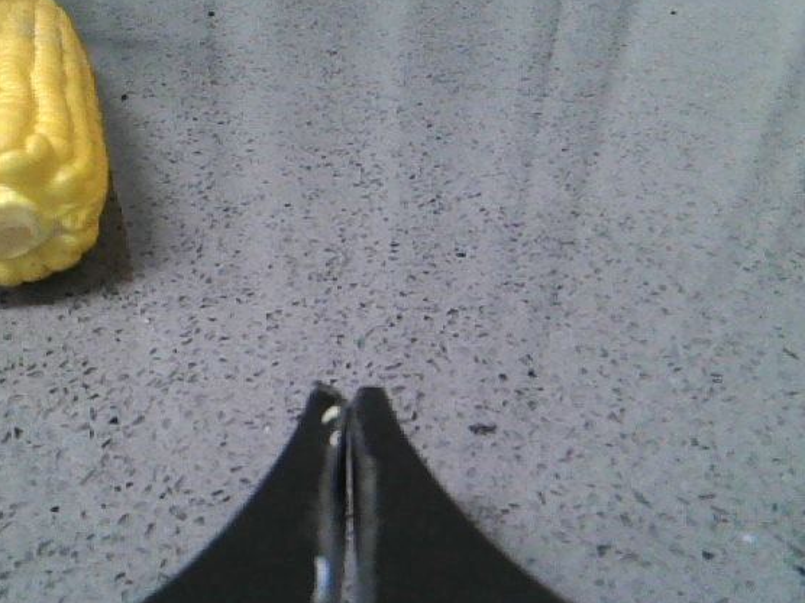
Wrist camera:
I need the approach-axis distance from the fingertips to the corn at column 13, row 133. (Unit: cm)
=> 7.6 cm.
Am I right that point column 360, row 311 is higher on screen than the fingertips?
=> Yes.
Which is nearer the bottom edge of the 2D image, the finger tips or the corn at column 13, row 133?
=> The finger tips.
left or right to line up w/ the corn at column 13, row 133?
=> Left.
